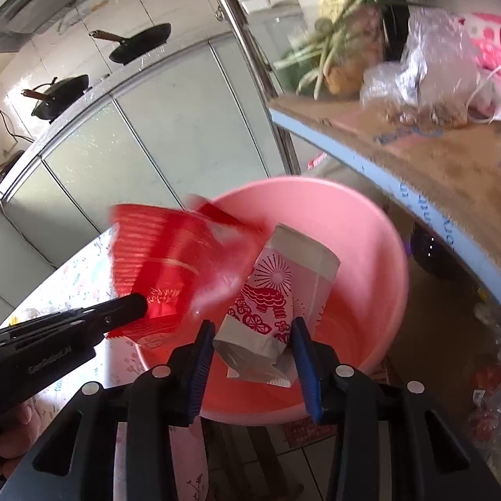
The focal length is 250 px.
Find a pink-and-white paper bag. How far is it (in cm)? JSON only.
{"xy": [292, 278], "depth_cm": 13.2}
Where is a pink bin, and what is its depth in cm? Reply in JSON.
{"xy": [270, 201], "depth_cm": 25.4}
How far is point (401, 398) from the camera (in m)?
0.061
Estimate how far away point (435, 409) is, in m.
0.050
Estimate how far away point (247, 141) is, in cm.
89.1
